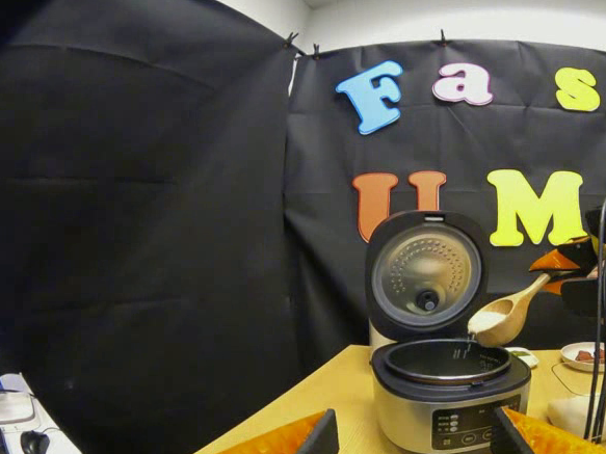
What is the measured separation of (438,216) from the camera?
48.9 centimetres

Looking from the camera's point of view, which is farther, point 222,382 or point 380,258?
point 222,382

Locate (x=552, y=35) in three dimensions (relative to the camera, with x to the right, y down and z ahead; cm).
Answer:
(91.3, -102.9, 91.5)

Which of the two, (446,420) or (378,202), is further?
(378,202)

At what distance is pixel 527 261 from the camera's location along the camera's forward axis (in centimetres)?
87.0

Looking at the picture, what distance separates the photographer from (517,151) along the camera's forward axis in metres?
0.943

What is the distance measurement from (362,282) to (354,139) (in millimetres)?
583

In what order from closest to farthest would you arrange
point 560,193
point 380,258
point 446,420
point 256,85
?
point 446,420, point 380,258, point 560,193, point 256,85

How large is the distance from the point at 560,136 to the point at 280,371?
4.520 ft

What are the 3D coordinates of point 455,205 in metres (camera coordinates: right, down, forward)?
(0.494, -0.091, 1.009)

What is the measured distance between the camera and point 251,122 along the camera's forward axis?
1121 mm

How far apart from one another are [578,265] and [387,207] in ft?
2.693

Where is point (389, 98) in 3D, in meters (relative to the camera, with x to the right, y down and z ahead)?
(0.279, -0.562, 1.151)

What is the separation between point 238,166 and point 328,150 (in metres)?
0.340

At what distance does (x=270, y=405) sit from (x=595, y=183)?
1225 millimetres

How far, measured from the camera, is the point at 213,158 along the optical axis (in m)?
1.024

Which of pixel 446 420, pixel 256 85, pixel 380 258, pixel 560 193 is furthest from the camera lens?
pixel 256 85

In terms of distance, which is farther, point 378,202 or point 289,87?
point 289,87

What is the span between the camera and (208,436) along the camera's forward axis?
2.750ft

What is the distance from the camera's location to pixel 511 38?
3.250ft

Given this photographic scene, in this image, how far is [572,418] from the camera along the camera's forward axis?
287 mm

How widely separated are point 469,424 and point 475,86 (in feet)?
4.006

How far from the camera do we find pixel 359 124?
1.184m
